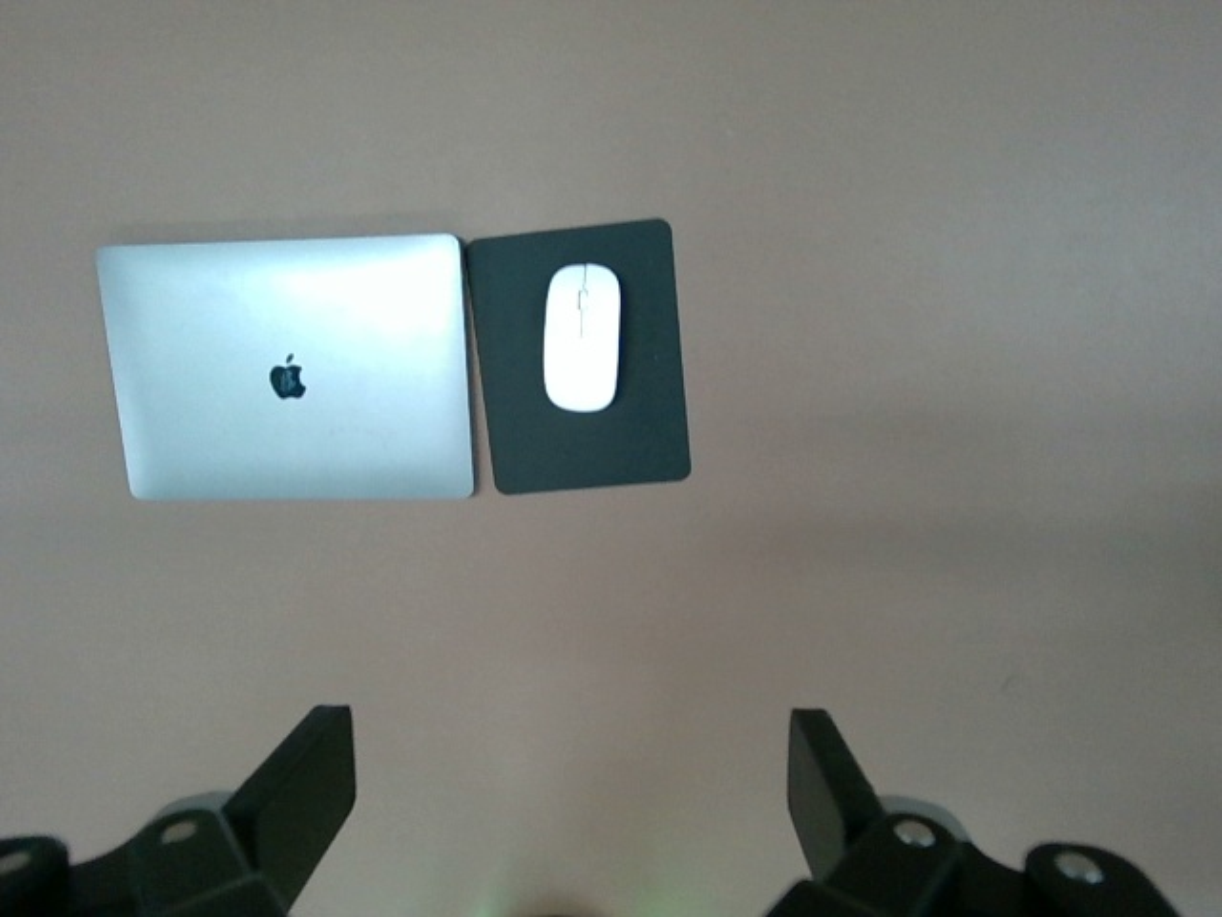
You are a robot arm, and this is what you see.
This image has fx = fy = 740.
To fit around the white mouse at 583,295, the fingers should spread 6 centimetres.
The bigger of the two, the silver laptop at 291,371 or the white mouse at 583,295, is the silver laptop.
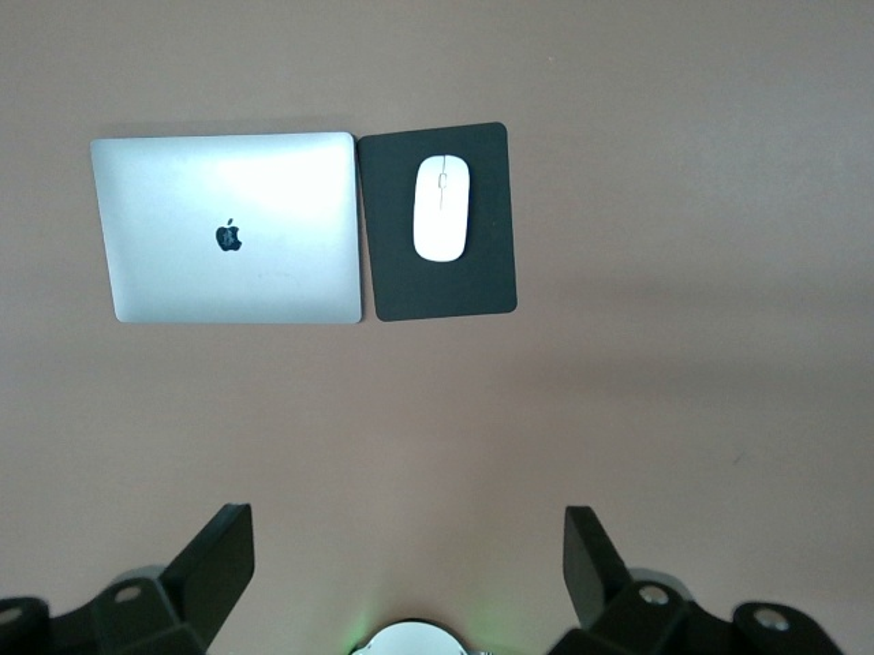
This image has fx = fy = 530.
To fit around the mouse at 444,173, the fingers should spread 6 centimetres.
